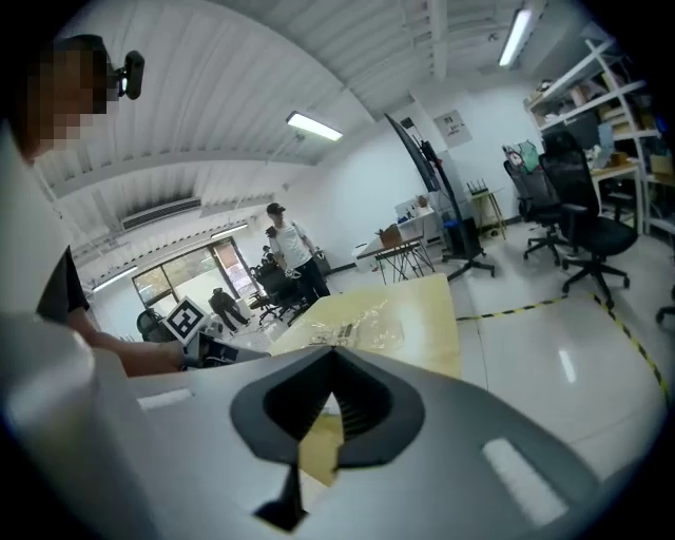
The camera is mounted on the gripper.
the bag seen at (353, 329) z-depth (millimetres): 466
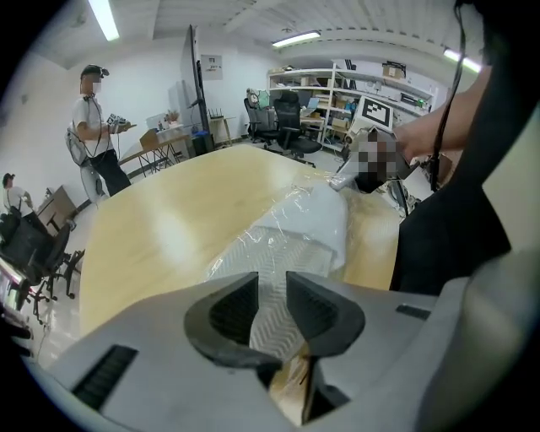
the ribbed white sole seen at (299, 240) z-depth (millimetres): 168
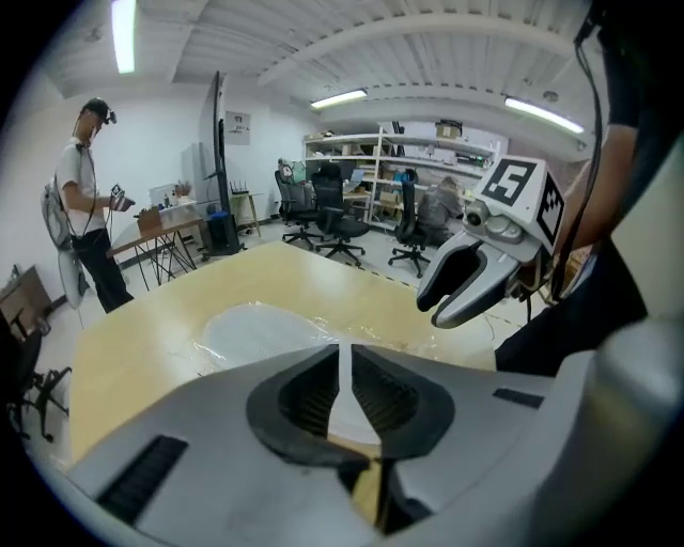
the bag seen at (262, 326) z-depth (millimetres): 222
